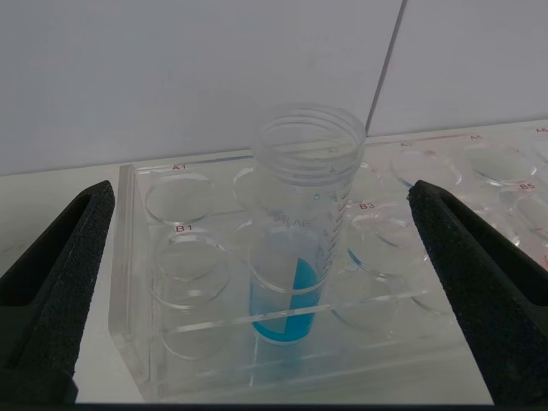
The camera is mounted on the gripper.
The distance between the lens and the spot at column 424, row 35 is 26.6 cm.
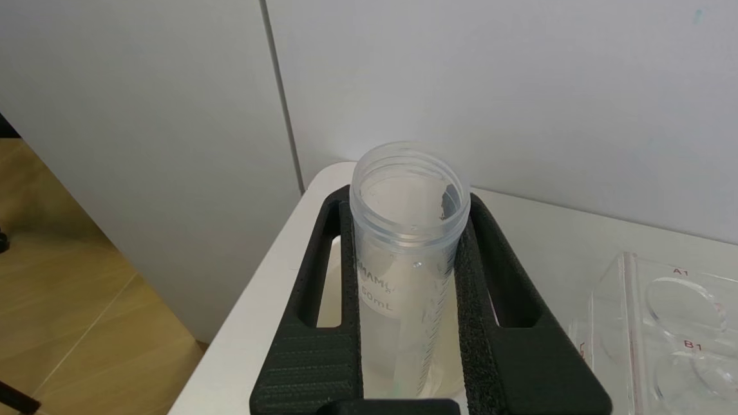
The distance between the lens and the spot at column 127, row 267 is 125.7 cm.
